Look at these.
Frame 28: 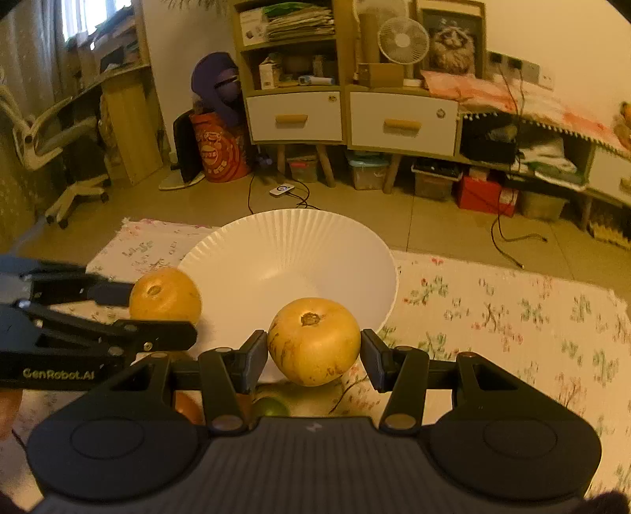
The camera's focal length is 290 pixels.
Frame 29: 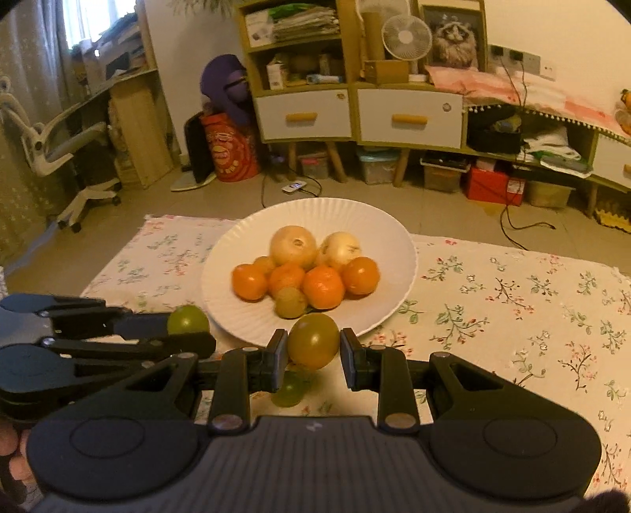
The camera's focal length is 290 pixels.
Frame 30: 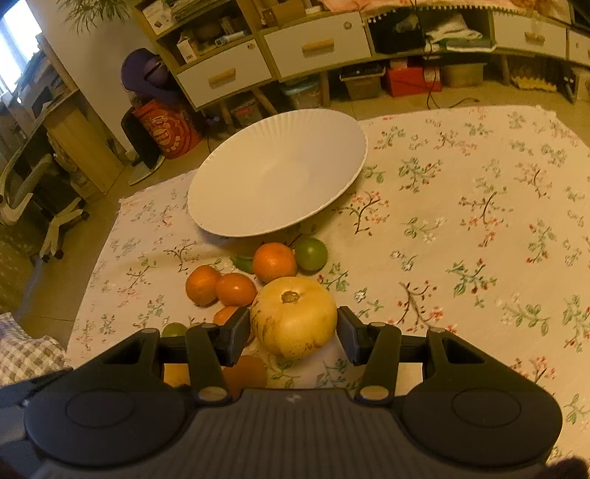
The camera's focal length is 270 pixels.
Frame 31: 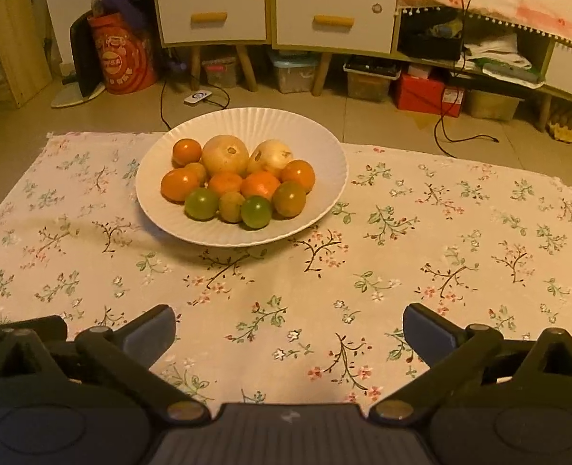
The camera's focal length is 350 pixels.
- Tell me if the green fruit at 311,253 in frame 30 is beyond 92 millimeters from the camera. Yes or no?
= Yes.
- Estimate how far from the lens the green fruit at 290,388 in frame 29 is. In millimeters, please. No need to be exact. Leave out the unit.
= 205
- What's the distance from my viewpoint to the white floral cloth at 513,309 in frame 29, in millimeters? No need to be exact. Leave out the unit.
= 237
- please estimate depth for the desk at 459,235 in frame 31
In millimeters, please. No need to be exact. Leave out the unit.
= 321
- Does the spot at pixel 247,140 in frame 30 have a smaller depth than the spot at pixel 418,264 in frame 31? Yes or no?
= No.
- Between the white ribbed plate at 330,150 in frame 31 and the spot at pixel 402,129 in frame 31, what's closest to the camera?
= white ribbed plate at 330,150 in frame 31
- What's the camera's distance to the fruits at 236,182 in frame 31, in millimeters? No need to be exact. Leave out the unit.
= 330
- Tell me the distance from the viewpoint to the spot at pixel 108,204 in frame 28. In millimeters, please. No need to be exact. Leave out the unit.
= 1352
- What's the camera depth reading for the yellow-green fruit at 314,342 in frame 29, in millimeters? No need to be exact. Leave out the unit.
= 136
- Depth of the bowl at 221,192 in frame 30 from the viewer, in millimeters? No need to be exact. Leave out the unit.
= 314
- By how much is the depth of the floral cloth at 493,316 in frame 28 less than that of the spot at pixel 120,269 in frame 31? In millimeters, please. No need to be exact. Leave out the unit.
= 66
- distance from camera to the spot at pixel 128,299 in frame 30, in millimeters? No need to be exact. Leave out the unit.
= 297
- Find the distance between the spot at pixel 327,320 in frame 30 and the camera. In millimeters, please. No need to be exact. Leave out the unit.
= 130
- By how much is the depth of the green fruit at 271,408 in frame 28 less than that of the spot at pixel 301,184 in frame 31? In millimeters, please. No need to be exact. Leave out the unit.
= 134
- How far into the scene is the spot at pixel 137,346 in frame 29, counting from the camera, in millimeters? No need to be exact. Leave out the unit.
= 125
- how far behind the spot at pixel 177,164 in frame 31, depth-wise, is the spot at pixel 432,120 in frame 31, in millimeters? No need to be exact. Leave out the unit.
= 691
